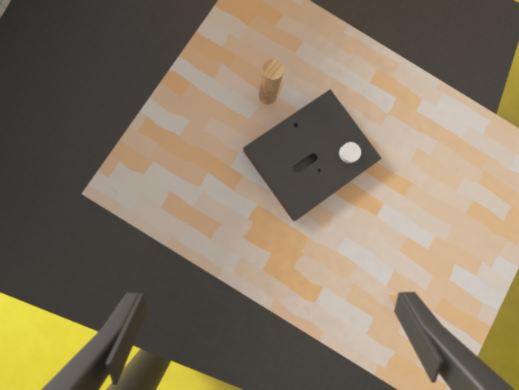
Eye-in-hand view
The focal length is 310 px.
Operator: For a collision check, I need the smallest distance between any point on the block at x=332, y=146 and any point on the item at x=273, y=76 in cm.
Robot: 3.6
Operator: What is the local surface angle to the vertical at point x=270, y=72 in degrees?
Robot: 89
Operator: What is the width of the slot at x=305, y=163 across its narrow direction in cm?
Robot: 1.2
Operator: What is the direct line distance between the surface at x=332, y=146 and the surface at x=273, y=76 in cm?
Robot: 13.0
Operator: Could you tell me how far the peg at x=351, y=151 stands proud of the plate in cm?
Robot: 1.0
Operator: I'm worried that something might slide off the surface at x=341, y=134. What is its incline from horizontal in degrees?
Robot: 0
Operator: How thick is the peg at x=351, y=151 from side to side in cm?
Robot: 2.8
